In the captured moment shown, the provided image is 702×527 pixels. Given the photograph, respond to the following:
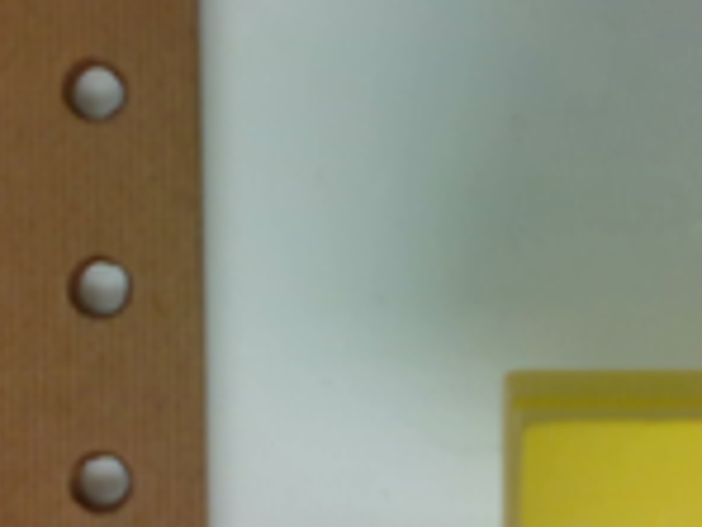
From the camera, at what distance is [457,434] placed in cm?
19.1

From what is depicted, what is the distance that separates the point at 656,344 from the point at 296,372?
0.047 meters

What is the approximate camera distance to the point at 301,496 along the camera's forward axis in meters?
0.192

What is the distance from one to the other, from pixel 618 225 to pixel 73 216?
0.070m

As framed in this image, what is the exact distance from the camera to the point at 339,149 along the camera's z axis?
0.189 metres

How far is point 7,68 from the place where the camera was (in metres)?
0.188

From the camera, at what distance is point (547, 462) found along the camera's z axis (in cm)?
11.6

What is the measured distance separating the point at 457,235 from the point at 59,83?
0.055 m

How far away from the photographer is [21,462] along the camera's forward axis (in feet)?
0.625

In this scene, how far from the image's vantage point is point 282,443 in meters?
0.192

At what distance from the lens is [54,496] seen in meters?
0.191

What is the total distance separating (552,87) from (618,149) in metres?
0.012

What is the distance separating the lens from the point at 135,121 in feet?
0.616

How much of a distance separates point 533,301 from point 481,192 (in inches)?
0.62

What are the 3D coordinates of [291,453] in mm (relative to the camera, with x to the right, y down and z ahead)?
(-8, 25, 192)

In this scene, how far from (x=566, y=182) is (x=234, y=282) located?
1.78 inches

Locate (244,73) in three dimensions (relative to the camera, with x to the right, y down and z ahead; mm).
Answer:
(-14, -25, 189)

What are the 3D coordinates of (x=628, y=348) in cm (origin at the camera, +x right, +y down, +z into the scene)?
(3.6, 1.1, 18.9)
